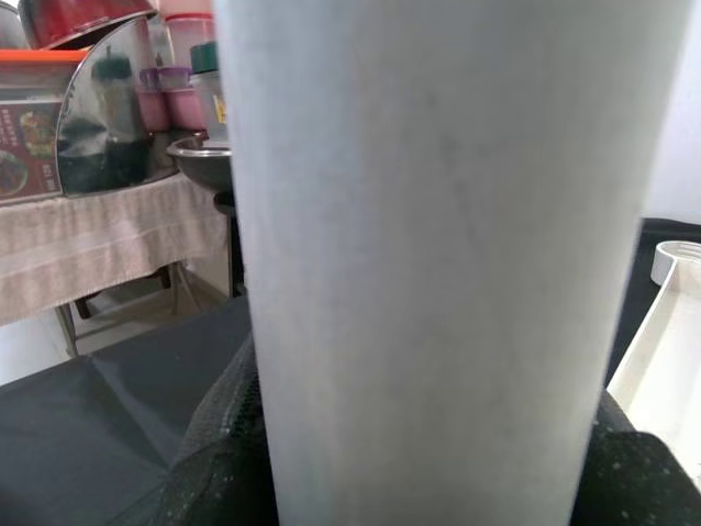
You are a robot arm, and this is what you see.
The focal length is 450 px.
Q: Which one is closer up, the point at (146,131) or the point at (360,468)?
A: point at (360,468)
Q: I'd like the distance from the camera to the point at (665,395). Give it in centimeters.
A: 26.7
Q: Taking the point at (508,145) as the closer one, how much farther is the point at (160,456)? Give it in centimeters.
A: 25.8
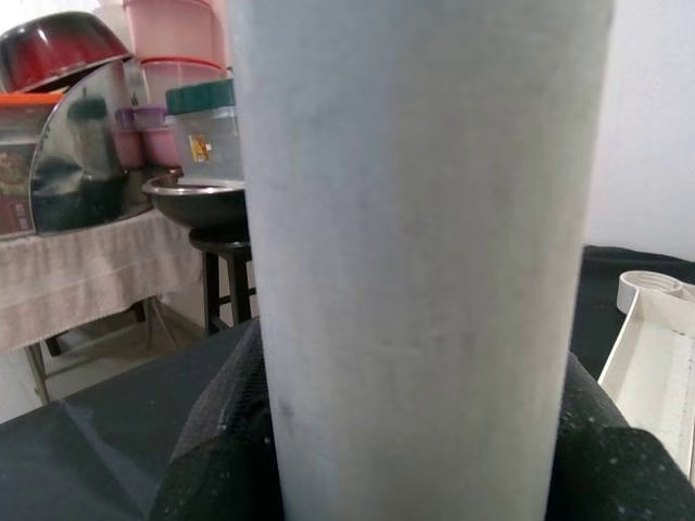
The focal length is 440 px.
Q: Which one is closer up, the point at (667,301) or the point at (141,444)?
A: point at (141,444)
Q: I'd like the distance from the camera to the point at (647,79). Give it in centimeters.
A: 56.5
Q: Taking the point at (55,467) as the closer one, how much farther is the point at (223,239)? Give it in centimeters.
A: 49.9
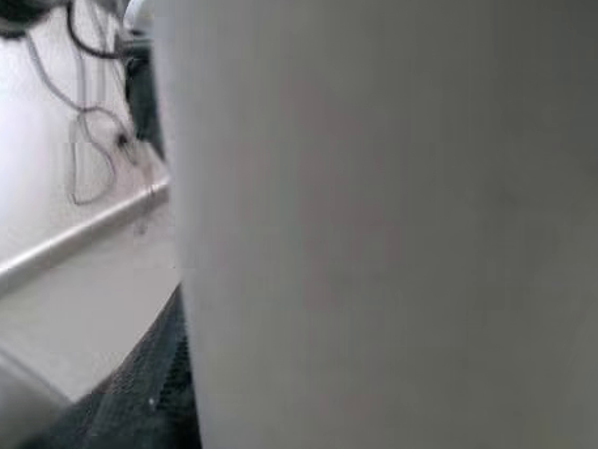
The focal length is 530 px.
Q: Which one is closer up, the point at (479,144) or the point at (105,427)?
A: point at (479,144)
Q: I'd like the distance from the camera to the point at (101,416). Give it in centimeters.
A: 6.6
